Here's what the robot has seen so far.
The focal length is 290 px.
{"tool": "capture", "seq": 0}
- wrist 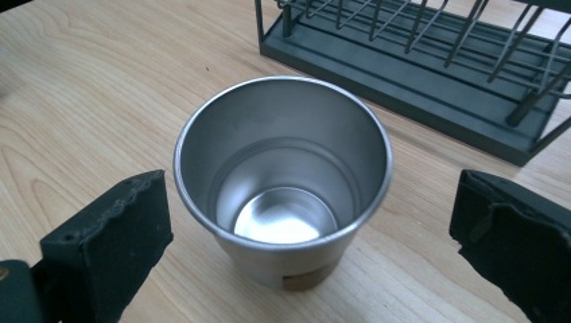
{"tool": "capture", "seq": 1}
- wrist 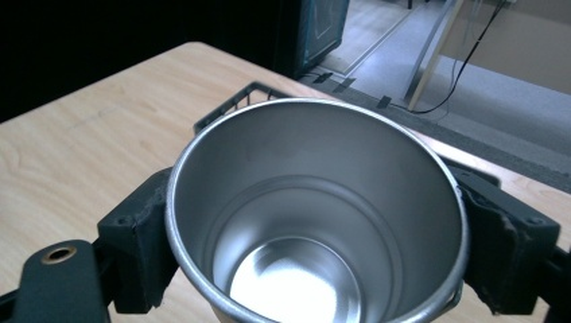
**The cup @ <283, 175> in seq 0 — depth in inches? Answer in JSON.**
{"answer_in": 7.0}

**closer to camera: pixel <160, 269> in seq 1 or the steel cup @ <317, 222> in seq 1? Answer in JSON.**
{"answer": "pixel <160, 269> in seq 1"}

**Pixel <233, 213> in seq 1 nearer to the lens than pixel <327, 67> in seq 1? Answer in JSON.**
{"answer": true}

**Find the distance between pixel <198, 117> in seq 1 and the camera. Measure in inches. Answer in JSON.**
{"answer_in": 16.2}

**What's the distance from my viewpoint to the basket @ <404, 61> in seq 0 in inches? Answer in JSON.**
{"answer_in": 9.1}

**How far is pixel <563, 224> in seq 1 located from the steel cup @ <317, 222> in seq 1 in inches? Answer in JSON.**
{"answer_in": 14.0}

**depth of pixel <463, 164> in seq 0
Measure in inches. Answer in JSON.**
{"answer_in": 7.9}

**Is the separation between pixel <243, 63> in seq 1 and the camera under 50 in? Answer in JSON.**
{"answer": true}

